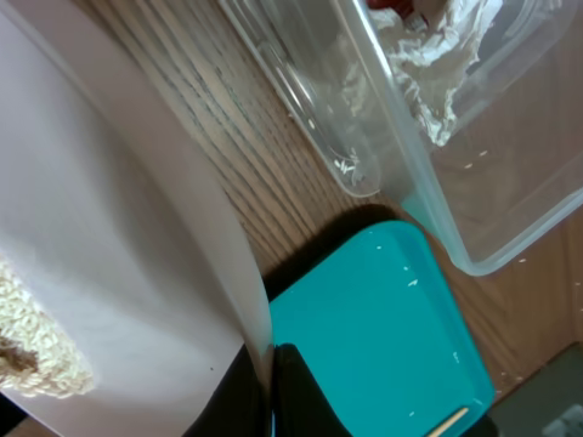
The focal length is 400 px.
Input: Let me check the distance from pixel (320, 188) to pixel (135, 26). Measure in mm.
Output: Just about 137 mm.
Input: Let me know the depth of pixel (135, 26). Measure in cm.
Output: The camera is 16.7 cm from pixel (135, 26).
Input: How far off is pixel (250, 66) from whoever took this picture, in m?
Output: Somewhere near 0.197 m.
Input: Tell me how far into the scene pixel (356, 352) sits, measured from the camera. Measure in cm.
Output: That's 35.0 cm.
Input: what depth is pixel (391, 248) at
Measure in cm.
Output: About 30.1 cm.
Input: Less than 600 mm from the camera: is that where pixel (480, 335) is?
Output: Yep.
